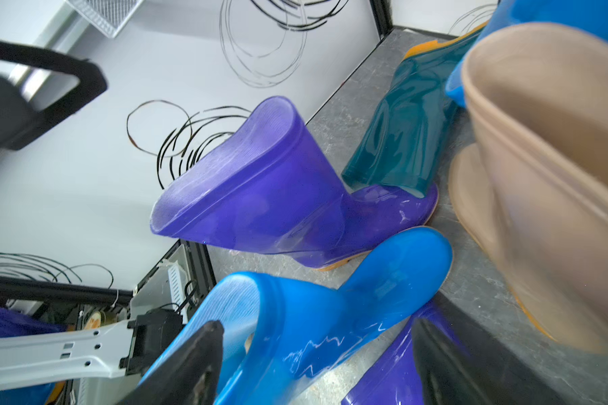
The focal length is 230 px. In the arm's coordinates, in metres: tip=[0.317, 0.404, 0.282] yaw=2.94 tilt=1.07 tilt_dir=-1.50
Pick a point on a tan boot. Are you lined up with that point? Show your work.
Tan boot: pixel (548, 186)
Spot straight below the gripper: (404, 342)
Gap right in the picture ~ 0.099 m
Gap up in the picture ~ 0.049 m
Picture right, in the arm's axes = (cos(yaw), sin(yaw)) = (cos(2.94), sin(2.94)) = (-0.980, 0.200)
Picture up, in the arm's axes = (-sin(yaw), cos(yaw)) = (-0.200, -0.980)
Move = gap right * picture right + gap up * picture up = 0.099 * (-0.980, 0.200) + 0.049 * (-0.200, -0.980) = (-0.107, -0.028) m
New position = tip + move = (0.317, 0.404) + (-0.107, -0.028) = (0.210, 0.376) m
Length of the move = sqrt((-0.107)**2 + (-0.028)**2) = 0.111 m
Lined up (within 0.02 m)? 0.111 >= 0.02, so no
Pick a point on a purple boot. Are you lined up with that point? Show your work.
Purple boot: pixel (262, 197)
Spot straight below the gripper: (404, 342)
Gap right in the picture ~ -0.071 m
Gap up in the picture ~ 0.099 m
Picture right, in the arm's axes = (cos(yaw), sin(yaw)) = (cos(2.94), sin(2.94)) = (-0.980, 0.200)
Picture up, in the arm's axes = (-sin(yaw), cos(yaw)) = (-0.200, -0.980)
Move = gap right * picture right + gap up * picture up = -0.071 * (-0.980, 0.200) + 0.099 * (-0.200, -0.980) = (0.050, -0.111) m
New position = tip + move = (0.317, 0.404) + (0.050, -0.111) = (0.367, 0.293) m
Length of the move = sqrt(0.050**2 + (-0.111)**2) = 0.122 m
Lined up (within 0.02 m)? 0.122 >= 0.02, so no
